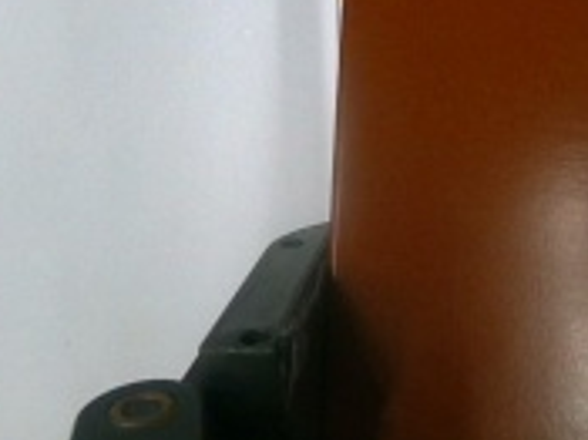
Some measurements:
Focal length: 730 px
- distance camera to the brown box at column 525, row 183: 3.4 inches
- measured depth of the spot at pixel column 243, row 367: 2.9 inches
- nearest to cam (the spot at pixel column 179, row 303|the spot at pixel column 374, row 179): the spot at pixel column 374, row 179
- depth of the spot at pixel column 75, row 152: 9.4 inches
